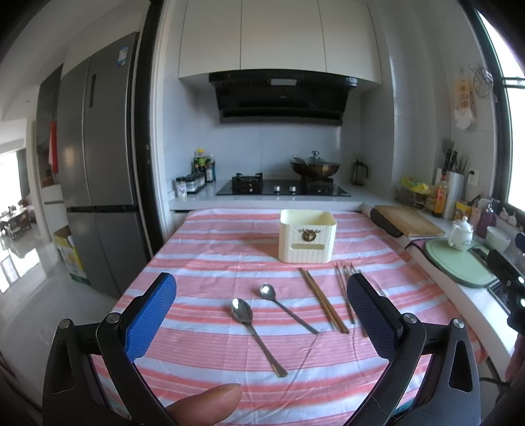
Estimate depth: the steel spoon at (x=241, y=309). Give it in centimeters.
38.8 cm
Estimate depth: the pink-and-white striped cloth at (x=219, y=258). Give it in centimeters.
61.1 cm
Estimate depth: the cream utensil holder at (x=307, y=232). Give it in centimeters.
54.3 cm
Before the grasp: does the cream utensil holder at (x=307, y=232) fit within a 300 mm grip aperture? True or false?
true
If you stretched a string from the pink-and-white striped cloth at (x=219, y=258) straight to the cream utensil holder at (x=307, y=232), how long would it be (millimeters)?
276 mm
